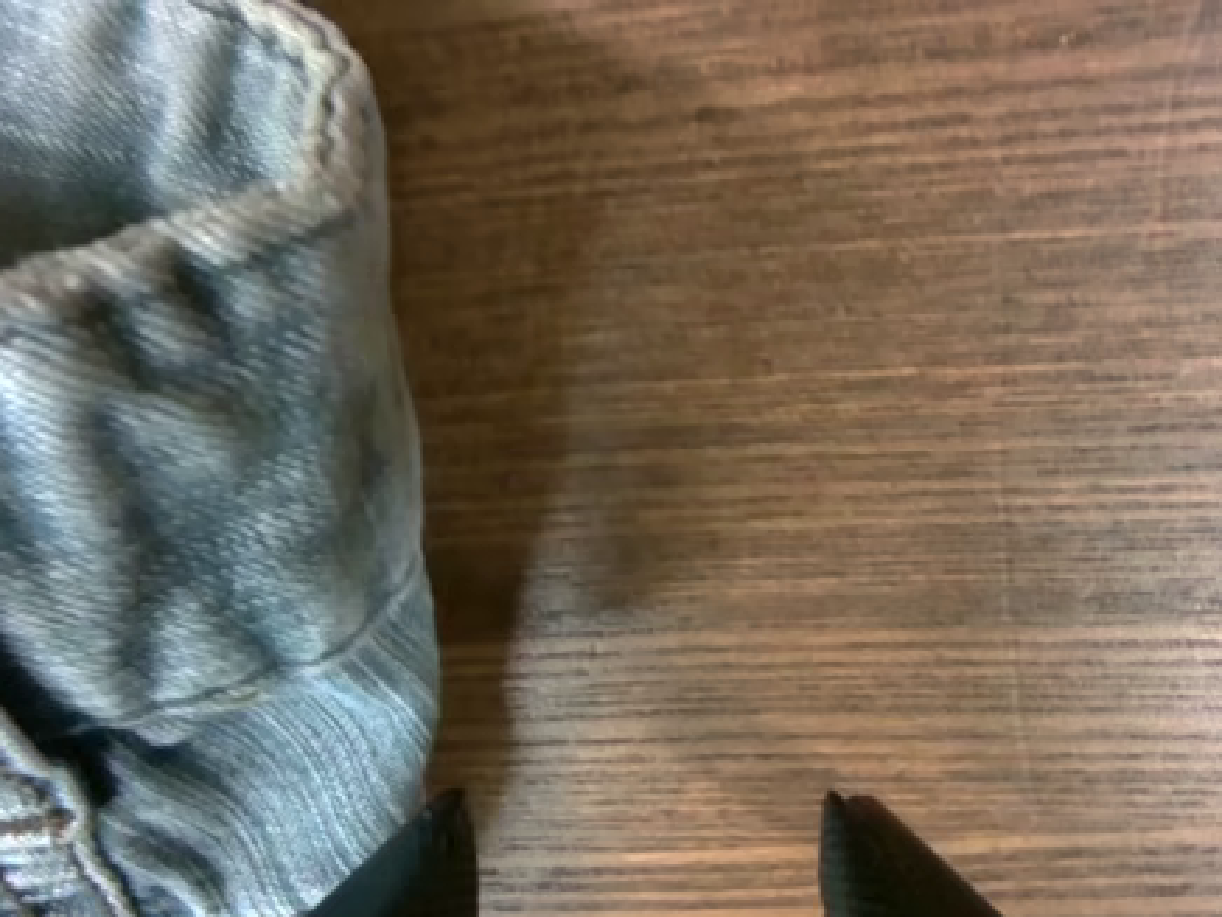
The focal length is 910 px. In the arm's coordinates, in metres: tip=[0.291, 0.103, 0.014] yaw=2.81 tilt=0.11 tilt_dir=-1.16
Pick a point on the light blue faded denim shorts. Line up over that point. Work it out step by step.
Light blue faded denim shorts: at (133, 621)
Going straight down, the gripper lands at: (686, 693)
Offset right in the image ≈ -0.044 m
Offset up in the image ≈ 0.029 m
Image right, in the arm's axes = (cos(yaw), sin(yaw)) = (cos(2.81), sin(2.81)) = (-0.946, 0.326)
Image up, in the arm's axes = (-sin(yaw), cos(yaw)) = (-0.326, -0.946)
Move = offset right × image right + offset up × image up = -0.044 × (-0.946, 0.326) + 0.029 × (-0.326, -0.946) = (0.032, -0.042) m
New position = tip + move = (0.291, 0.103) + (0.032, -0.042) = (0.323, 0.061) m
Length of the move = √(0.032² + (-0.042)²) = 0.053 m
Lined up before moving (within 0.02 m)? 0.053 ≥ 0.02, so no
